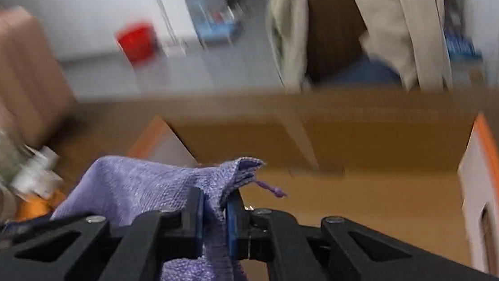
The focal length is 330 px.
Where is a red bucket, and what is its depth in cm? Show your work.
Position in the image: (136, 39)
Edge pixels: (121, 48), (155, 37)
Size in the image = sqrt((155 - 121)^2 + (48 - 37)^2) = 36 px
True size: about 31.2 cm
Distance from the camera = focal length * true size / size in the image = 330 * 31.2 / 36 = 286.0 cm
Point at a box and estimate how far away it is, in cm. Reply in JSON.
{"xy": [423, 178], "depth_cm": 27.9}
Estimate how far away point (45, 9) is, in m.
3.159
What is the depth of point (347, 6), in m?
0.823
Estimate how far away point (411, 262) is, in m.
0.062
